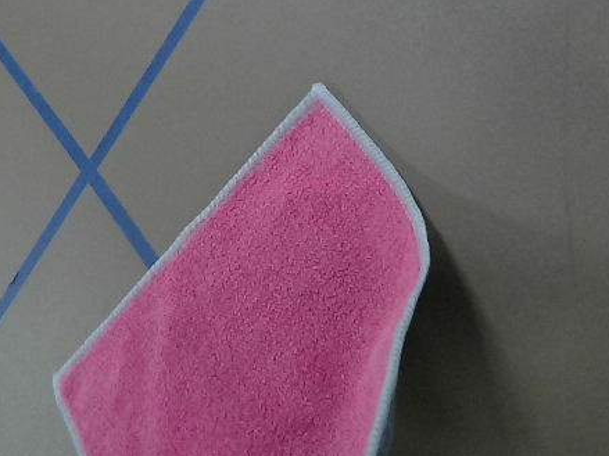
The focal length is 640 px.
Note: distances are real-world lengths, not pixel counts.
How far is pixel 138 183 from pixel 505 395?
0.755 ft

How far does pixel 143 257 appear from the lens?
36.3 centimetres

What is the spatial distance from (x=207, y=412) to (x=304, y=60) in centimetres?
18.2

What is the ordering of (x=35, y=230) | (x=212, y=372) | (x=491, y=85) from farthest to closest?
(x=35, y=230)
(x=212, y=372)
(x=491, y=85)

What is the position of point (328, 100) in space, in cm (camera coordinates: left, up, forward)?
(-1.1, 6.1, 30.5)

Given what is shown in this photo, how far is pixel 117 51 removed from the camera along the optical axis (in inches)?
15.41

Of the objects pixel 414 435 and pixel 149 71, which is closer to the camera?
pixel 414 435

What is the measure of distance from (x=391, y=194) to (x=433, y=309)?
2.07 inches

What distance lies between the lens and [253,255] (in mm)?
318

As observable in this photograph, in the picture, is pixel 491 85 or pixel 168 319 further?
pixel 168 319

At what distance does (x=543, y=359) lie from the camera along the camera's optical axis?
245mm

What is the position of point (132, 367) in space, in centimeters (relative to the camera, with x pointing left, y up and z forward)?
(9.4, -7.6, 35.4)

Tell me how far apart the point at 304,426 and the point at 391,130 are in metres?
0.138

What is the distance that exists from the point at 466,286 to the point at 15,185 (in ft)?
1.047

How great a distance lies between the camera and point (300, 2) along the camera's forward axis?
319mm

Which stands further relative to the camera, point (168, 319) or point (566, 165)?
point (168, 319)

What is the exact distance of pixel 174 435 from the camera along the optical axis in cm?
33.4

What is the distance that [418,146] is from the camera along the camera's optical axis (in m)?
0.279

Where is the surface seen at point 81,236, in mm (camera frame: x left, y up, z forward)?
(137, -5, 394)

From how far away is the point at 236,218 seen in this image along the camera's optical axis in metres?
0.326

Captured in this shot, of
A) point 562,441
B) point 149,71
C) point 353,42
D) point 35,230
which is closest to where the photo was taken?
point 562,441

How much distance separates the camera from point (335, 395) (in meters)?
0.286

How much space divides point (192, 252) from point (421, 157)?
0.438ft
